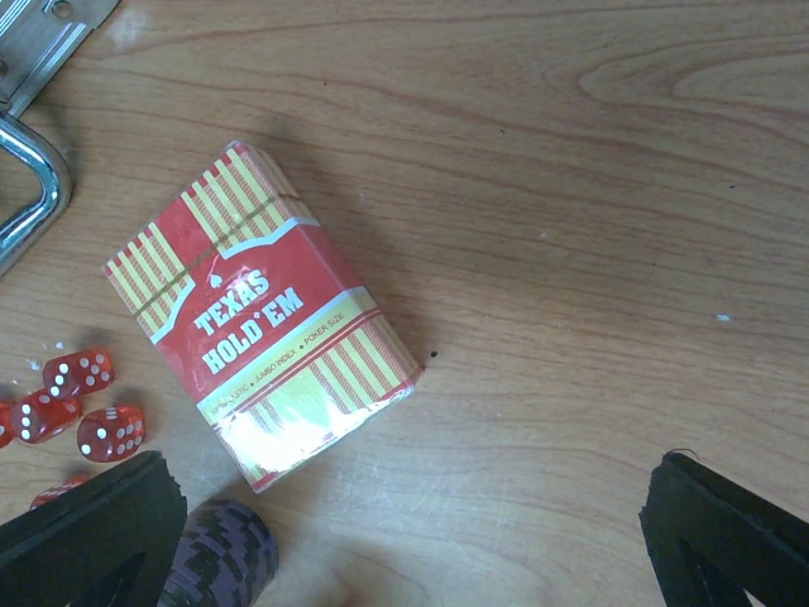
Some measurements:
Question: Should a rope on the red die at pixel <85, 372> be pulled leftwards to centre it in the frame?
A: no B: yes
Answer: A: no

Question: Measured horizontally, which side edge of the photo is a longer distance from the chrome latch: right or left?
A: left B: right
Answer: B: right

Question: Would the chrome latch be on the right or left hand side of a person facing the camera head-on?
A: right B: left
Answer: A: right

